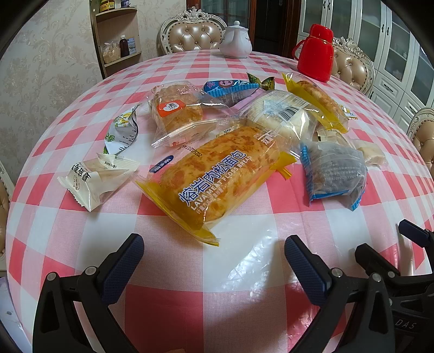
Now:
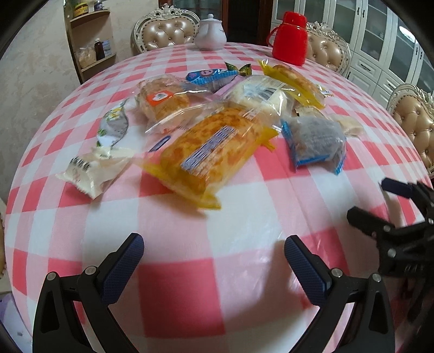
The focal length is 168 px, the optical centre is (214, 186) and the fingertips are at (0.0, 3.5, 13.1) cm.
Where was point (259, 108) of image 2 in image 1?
[278, 129]
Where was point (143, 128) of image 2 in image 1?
[152, 138]
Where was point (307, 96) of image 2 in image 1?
[331, 119]
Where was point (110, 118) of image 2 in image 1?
[119, 124]
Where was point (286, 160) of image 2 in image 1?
[300, 190]
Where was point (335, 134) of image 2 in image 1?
[357, 167]
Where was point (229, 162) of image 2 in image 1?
[235, 193]
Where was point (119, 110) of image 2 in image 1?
[129, 116]
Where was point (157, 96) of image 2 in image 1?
[168, 106]
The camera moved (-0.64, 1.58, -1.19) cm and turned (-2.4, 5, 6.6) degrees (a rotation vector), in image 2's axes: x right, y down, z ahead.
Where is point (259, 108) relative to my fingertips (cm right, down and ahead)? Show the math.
Match in image 1: (278, 129)
Lens distortion: too large to triangulate
Estimated depth: about 15.5 cm
Right of the camera: about 4.7 cm
Down from the camera: about -8.0 cm
Offset = (right, down, depth) - fingertips = (4.7, -8.0, 15.5) - (0.0, 3.5, 13.1) = (4.7, -11.5, 2.4) cm
Would closing now pinch that exact spot? no
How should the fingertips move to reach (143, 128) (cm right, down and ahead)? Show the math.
Match in image 1: (152, 138)
Lens distortion: too large to triangulate
Estimated depth: about 18.7 cm
Right of the camera: about -8.7 cm
Down from the camera: about -7.2 cm
Offset = (right, down, depth) - fingertips = (-8.7, -7.2, 18.7) - (0.0, 3.5, 13.1) = (-8.7, -10.7, 5.6) cm
Would closing now pinch that exact spot? no
